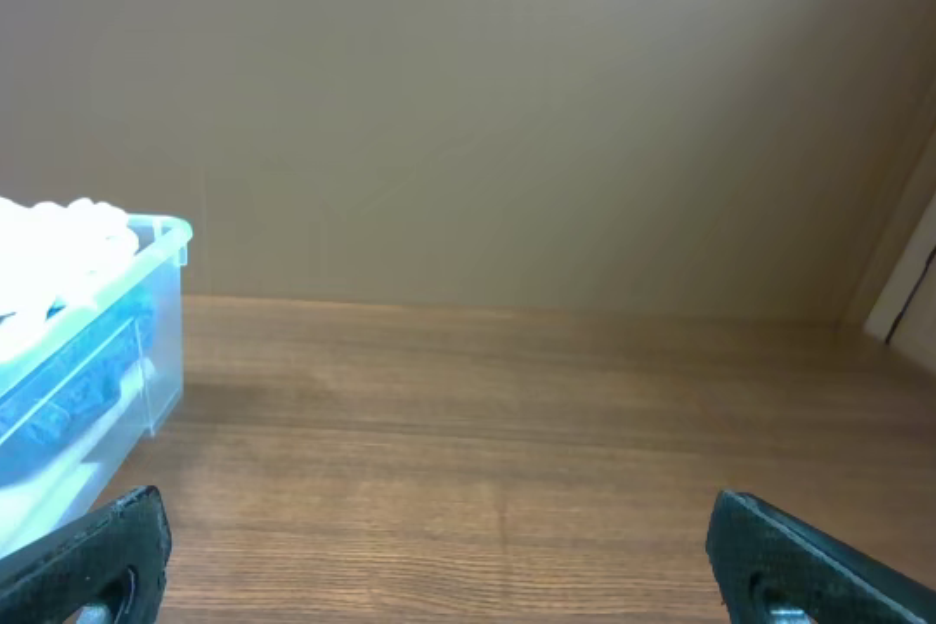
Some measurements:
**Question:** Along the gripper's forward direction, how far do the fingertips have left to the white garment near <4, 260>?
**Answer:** Approximately 22.8cm.

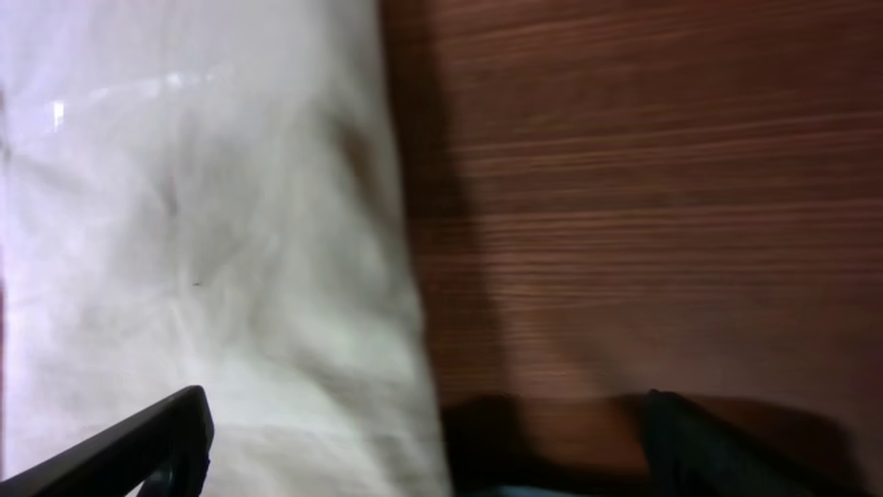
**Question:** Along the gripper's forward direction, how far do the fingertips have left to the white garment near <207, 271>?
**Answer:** Approximately 7.0cm.

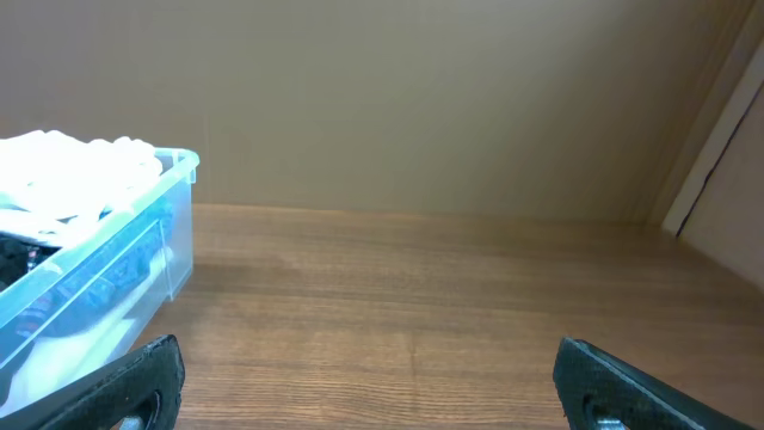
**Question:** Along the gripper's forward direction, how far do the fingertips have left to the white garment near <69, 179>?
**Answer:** Approximately 22.8cm.

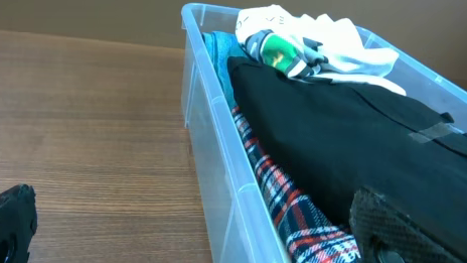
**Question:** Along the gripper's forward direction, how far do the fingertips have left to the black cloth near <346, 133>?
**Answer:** Approximately 12.9cm.

